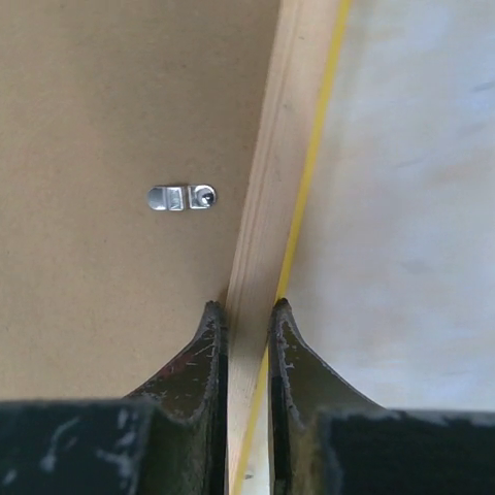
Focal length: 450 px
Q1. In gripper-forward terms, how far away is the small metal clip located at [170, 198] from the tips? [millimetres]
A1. 28mm

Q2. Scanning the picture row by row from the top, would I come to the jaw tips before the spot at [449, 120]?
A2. no

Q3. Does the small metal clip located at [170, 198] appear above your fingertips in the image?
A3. yes

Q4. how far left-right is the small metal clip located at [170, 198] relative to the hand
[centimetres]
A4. left by 2.8cm

